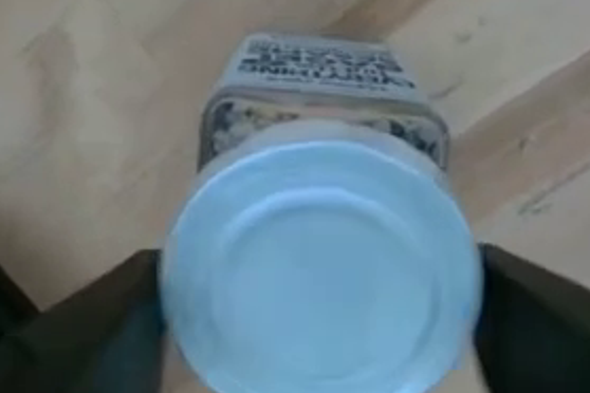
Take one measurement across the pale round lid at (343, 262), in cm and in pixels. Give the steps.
Physical size: about 4.4 cm
Opposite edges: (180, 344), (458, 205)
Size in the image = sqrt((458 - 180)^2 + (344 - 205)^2) = 311 px
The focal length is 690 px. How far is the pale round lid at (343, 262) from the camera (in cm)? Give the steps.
Distance from the camera = focal length * physical size / size in the image = 690 * 4.4 / 311 = 9.8 cm
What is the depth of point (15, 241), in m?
0.223
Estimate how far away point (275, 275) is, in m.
0.096
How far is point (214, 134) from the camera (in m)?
0.124
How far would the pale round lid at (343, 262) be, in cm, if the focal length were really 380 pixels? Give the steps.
Distance from the camera = focal length * physical size / size in the image = 380 * 4.4 / 311 = 5.4 cm
